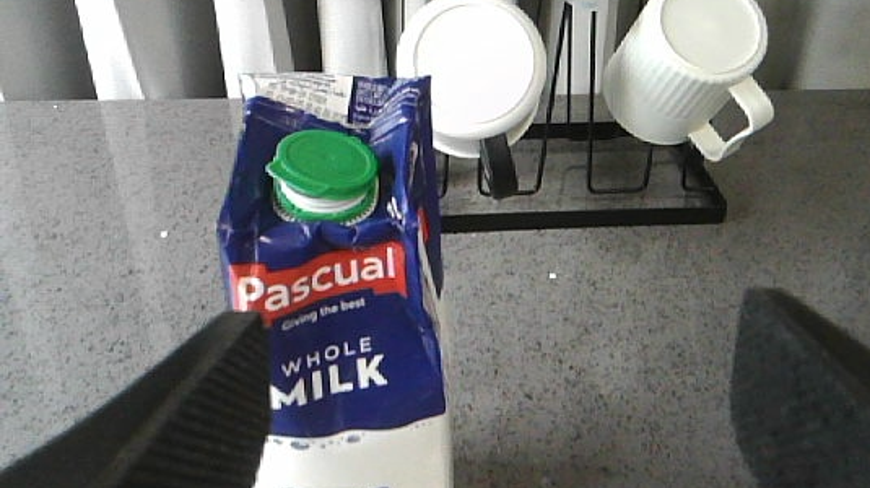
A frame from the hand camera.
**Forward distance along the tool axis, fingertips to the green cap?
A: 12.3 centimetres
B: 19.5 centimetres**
A

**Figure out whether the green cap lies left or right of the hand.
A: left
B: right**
A

